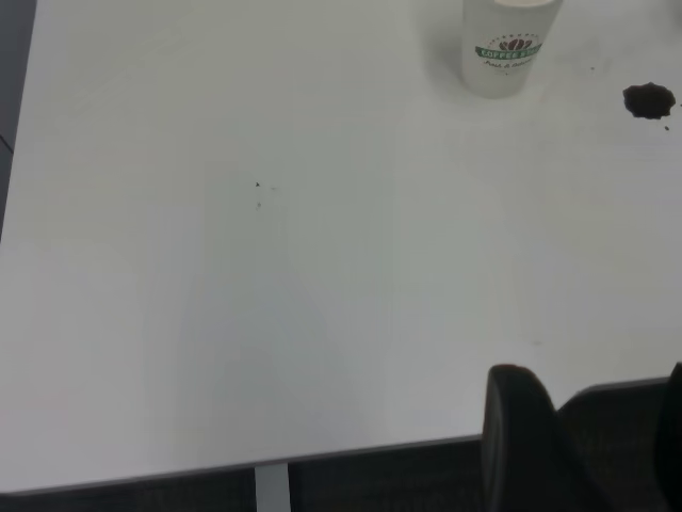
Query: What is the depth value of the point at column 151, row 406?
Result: around 0.483 m
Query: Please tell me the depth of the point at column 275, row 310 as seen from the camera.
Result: around 0.512 m
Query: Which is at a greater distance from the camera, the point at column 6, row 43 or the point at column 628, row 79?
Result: the point at column 6, row 43
